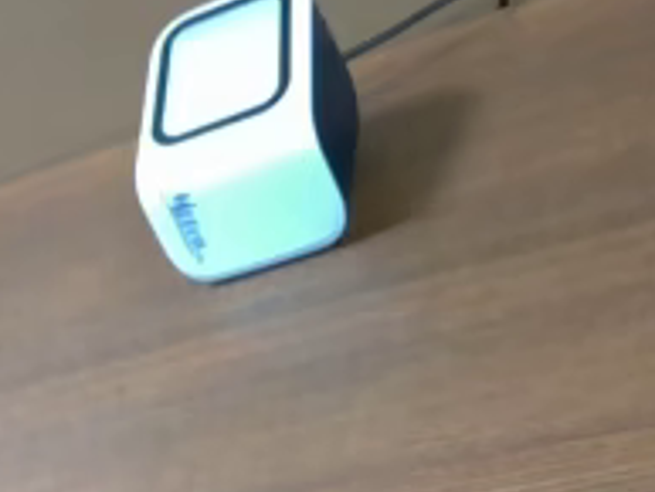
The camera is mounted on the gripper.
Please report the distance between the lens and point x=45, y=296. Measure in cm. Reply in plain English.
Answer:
Looking through the camera, point x=45, y=296 is about 58.7 centimetres away.
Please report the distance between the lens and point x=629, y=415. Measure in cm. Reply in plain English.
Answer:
Looking through the camera, point x=629, y=415 is about 33.0 centimetres away.
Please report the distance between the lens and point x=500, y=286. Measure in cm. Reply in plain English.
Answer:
Looking through the camera, point x=500, y=286 is about 41.0 centimetres away.
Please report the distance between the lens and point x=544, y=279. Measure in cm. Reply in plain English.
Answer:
Looking through the camera, point x=544, y=279 is about 40.1 centimetres away.
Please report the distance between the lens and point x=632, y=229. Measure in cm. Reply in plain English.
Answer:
Looking through the camera, point x=632, y=229 is about 40.0 centimetres away.
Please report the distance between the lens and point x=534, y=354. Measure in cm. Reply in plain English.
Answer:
Looking through the camera, point x=534, y=354 is about 37.2 centimetres away.
